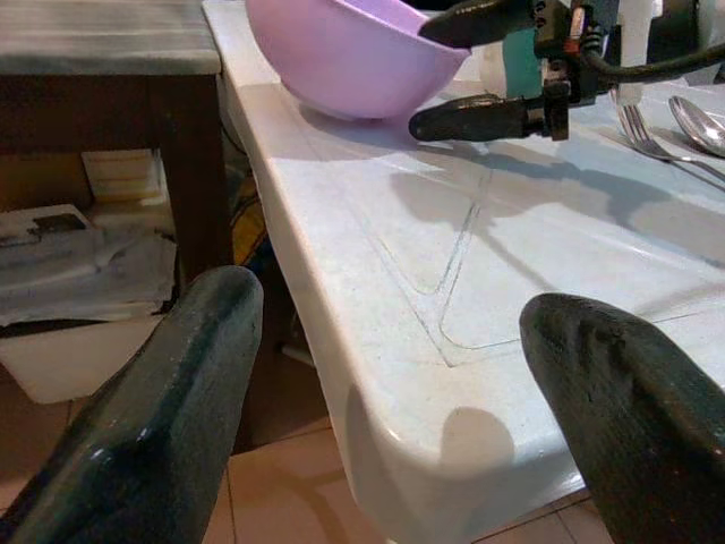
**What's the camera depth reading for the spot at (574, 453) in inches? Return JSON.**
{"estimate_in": 3.3}

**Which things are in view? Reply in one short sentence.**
There is a pink bowl, a fork, a spoon, a white table, black gripper fingers, a wooden piece of furniture and a white bin holding papers.

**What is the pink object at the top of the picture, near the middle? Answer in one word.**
Bowl

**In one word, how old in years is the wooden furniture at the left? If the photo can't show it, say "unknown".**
Unknown

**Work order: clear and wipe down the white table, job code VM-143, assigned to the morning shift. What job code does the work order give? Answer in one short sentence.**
The job code is VM-143.

